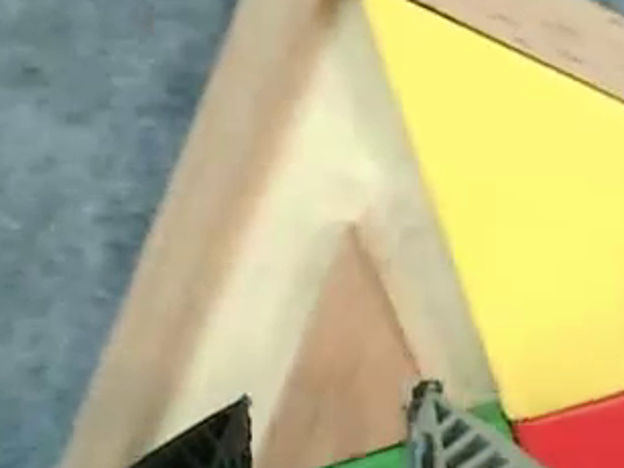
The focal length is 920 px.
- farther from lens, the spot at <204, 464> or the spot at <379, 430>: the spot at <379, 430>
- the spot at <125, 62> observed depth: 140 millimetres
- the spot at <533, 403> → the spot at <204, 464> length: 54 millimetres
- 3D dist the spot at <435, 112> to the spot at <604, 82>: 22 millimetres
